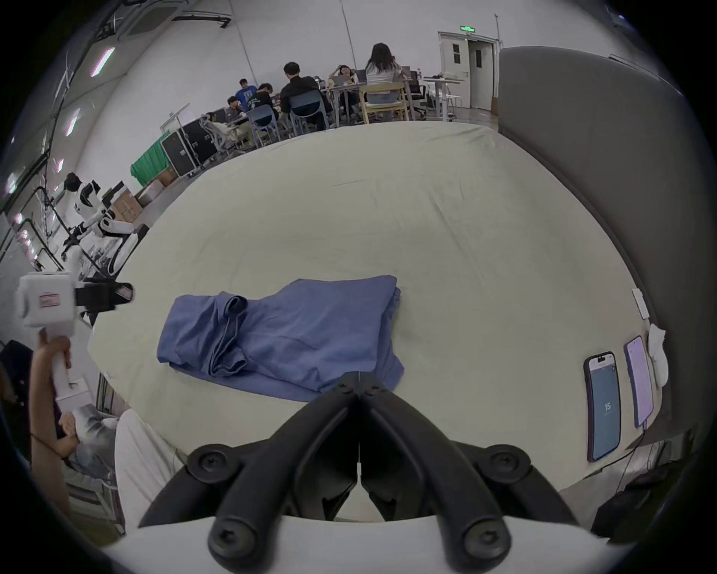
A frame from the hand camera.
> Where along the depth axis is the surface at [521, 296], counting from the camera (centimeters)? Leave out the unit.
26.3
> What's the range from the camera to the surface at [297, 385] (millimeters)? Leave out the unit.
241
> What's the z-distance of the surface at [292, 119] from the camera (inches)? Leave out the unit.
86.7
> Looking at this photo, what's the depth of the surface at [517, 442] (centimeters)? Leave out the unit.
15.6
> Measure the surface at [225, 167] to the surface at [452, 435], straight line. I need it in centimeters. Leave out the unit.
162.7
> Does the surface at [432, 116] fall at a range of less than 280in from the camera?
yes
